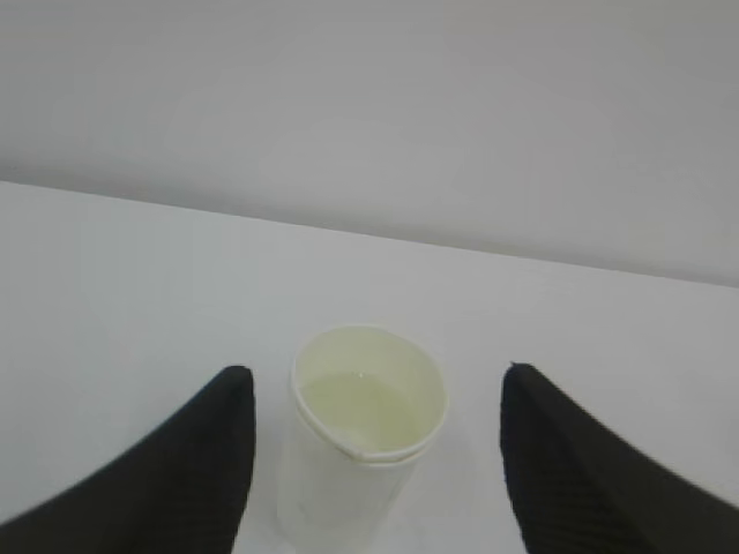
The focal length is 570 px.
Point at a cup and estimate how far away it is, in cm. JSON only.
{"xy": [367, 395], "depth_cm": 26.9}
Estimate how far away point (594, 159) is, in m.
0.512
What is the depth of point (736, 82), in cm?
48.2
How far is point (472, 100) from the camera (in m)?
0.466
